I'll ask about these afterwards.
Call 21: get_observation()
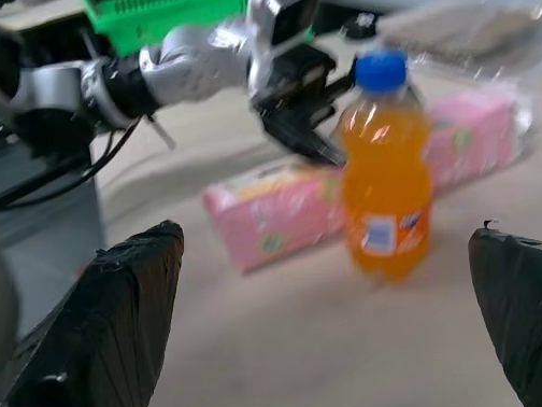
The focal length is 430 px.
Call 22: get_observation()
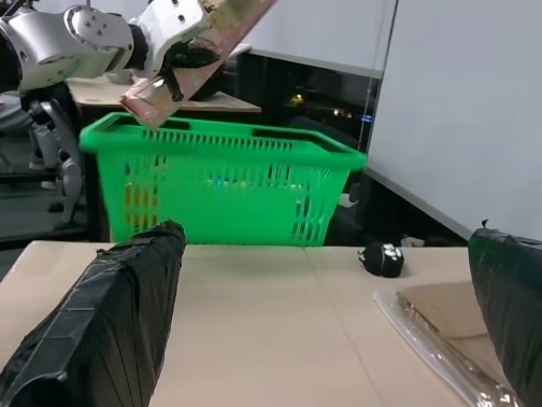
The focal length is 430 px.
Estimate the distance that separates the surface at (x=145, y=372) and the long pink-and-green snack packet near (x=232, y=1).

Around 45.0 centimeters, point to point.

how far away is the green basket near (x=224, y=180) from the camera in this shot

It's 59.5 centimeters away.

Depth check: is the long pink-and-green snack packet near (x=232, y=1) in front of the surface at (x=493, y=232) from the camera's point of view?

No

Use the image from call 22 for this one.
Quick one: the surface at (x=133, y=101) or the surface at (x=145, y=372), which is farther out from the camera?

the surface at (x=133, y=101)

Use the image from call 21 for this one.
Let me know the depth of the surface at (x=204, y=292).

32.1 centimeters or so.

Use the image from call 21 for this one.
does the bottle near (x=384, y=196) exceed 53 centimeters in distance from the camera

No

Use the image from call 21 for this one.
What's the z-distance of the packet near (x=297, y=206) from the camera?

Around 33.1 centimeters.

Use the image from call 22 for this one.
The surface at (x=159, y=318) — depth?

I'd estimate 8.4 centimeters.

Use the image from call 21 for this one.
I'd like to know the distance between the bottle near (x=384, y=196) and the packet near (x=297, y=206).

Somewhere around 8.2 centimeters.

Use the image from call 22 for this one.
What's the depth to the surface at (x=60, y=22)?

35.7 centimeters, roughly.

